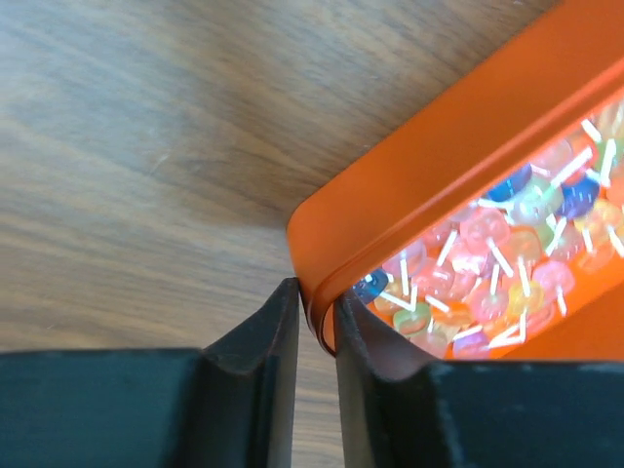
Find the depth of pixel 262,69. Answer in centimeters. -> The depth is 13.4 cm.
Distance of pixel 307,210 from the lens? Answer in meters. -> Around 0.156 m.
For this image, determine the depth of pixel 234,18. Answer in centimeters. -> The depth is 12.4 cm.
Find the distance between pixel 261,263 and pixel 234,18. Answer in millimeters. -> I get 100 mm.
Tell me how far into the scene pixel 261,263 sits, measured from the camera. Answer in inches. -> Estimated at 7.0 in.
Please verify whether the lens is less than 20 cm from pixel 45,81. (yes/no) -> Yes.
